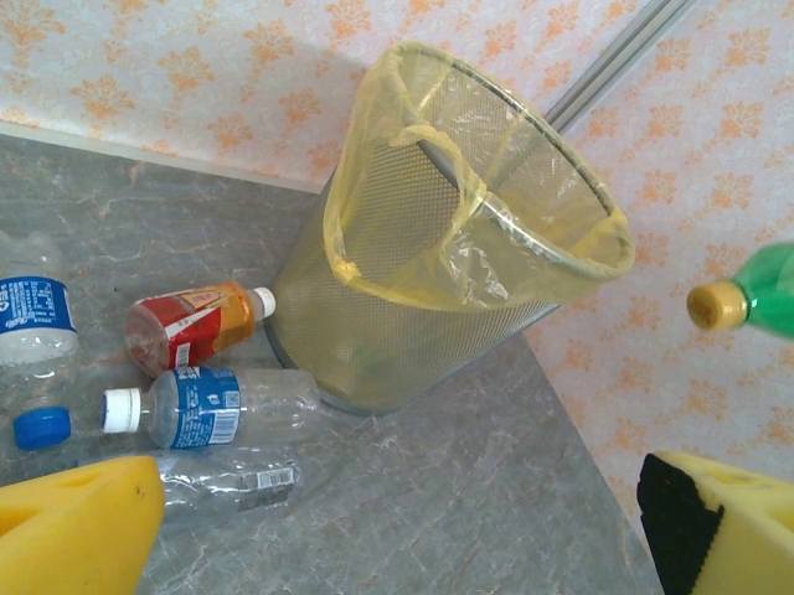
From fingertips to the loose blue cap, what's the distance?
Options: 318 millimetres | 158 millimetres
318 millimetres
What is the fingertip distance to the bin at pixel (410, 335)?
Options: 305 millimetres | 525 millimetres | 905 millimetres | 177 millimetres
305 millimetres
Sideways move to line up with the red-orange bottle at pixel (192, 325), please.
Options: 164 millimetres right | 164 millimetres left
164 millimetres left
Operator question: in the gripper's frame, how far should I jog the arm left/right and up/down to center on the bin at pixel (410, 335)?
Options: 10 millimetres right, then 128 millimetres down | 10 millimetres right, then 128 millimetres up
10 millimetres right, then 128 millimetres down
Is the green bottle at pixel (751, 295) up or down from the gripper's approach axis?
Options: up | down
down
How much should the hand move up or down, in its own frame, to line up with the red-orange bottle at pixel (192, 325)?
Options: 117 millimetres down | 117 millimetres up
117 millimetres down
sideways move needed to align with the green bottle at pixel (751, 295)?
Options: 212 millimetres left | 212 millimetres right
212 millimetres right
